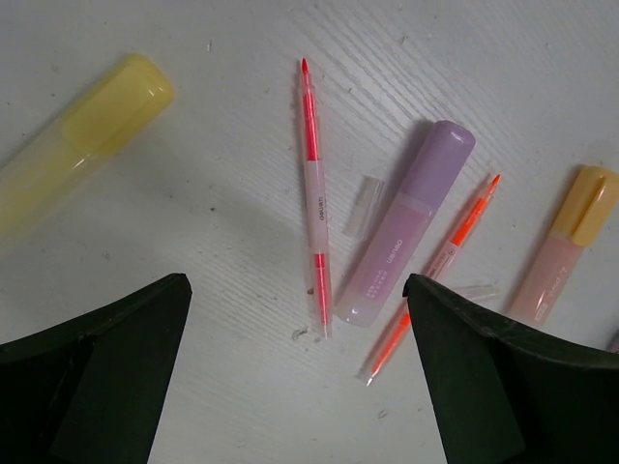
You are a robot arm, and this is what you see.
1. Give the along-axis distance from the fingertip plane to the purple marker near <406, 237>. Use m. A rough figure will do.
About 0.04 meters
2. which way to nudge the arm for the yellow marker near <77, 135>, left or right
Left
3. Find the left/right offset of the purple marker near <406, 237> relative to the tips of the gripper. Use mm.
55 millimeters right
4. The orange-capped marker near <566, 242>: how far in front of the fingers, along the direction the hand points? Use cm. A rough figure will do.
About 5 centimeters
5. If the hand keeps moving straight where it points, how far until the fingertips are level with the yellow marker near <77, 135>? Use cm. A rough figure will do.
About 5 centimeters
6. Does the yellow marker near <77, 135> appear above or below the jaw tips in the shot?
Above
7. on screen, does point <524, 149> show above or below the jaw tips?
Above
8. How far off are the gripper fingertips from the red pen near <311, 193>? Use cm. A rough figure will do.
About 6 centimeters
